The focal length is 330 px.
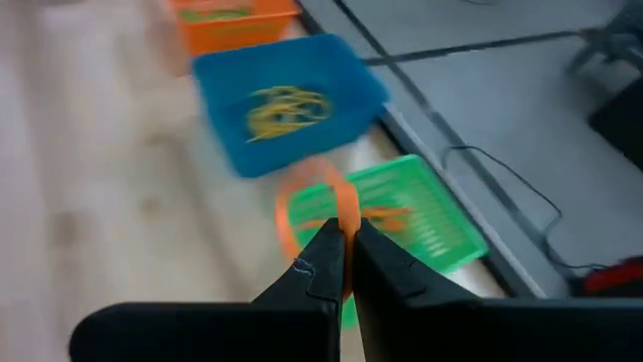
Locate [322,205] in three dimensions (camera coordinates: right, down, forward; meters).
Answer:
(0.000, 0.023, 0.304)

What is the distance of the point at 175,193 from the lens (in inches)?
12.27

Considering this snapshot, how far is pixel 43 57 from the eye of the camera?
36.4 cm

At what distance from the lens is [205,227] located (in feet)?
0.985

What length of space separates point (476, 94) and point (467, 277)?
1952mm

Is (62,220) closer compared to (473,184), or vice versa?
(62,220)

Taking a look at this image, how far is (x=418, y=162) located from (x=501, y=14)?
3.085 meters

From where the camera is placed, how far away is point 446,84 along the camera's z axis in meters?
1.982

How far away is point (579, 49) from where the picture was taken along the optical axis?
2658 millimetres

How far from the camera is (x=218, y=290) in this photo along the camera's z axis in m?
0.274

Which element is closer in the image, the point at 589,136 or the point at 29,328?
the point at 29,328

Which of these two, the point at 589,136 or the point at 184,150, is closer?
the point at 184,150

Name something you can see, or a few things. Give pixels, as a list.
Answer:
- orange band (319,213)

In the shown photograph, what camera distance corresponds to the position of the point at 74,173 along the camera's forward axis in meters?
0.300

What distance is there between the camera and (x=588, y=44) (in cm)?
228.6

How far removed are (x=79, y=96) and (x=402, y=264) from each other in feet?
1.326

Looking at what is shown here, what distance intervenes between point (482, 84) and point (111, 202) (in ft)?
7.374

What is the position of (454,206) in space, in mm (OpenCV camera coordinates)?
(122, 24, 303)
